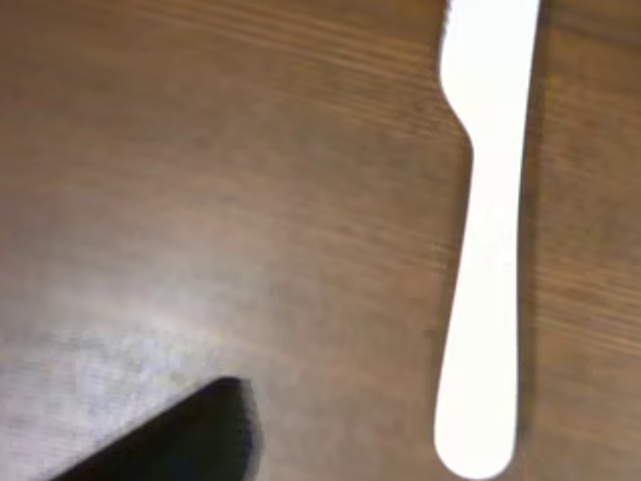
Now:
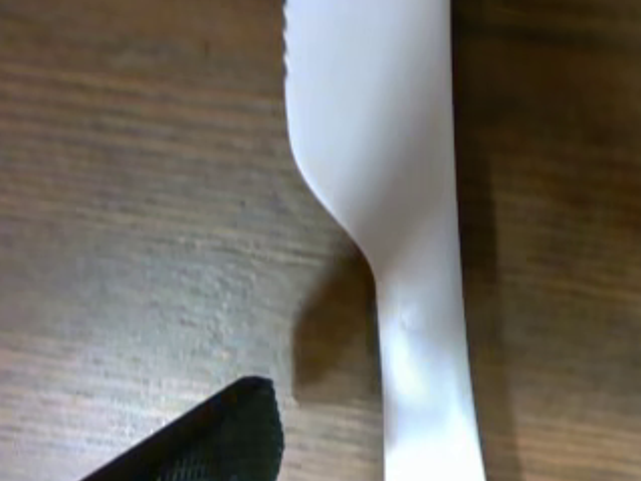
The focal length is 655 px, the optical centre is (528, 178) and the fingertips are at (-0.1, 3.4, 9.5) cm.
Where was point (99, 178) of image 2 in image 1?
[316, 80]
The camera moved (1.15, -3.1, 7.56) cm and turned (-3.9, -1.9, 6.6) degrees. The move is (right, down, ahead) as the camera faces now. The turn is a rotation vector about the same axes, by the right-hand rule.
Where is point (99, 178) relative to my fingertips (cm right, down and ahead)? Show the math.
Same point in image 1: (316, 80)
Lens distortion: small
Without the rotation = (316, 80) rotated by (3.9, 1.9, -6.6) degrees = (325, 59)
Shift in x = 325 - 99 = 226 px
Pixels from centre = 325 - 528 = -203 px
Depth = (focal length · move right - pixels from centre · move ahead) / shift = (655 · 1.15 - (-203) · 7.56) / 226 = (753.25 - (-1534.68)) / 226 = 2287.93 / 226 = 10.1 cm
Right of the camera = (x - centre x) · depth / focal length = (99 - 528) · 10.1 / 655 = -6.6 cm
Down from the camera = (y - centre y) · depth / focal length = (178 - 178) · 10.1 / 655 = 0.0 cm
From the fingertips = (right, down, depth) - fingertips = (-6.6, 0.0, 10.1) - (-0.1, 3.4, 9.5) = (-6.5, -3.4, 0.6) cm
Is that point where the fingertips would close? no
